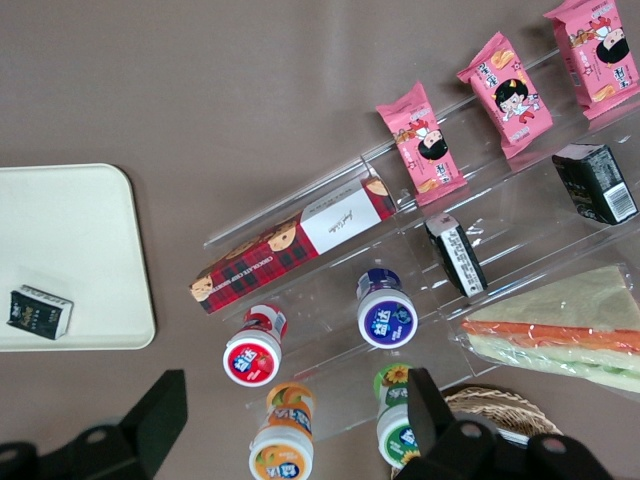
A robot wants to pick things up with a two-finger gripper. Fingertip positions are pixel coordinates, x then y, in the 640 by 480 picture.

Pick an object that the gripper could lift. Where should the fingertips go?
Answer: [[465, 119], [536, 80]]

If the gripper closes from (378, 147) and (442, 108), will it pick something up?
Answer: Yes

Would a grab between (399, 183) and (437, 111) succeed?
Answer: No

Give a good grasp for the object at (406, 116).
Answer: [[391, 163], [446, 133]]

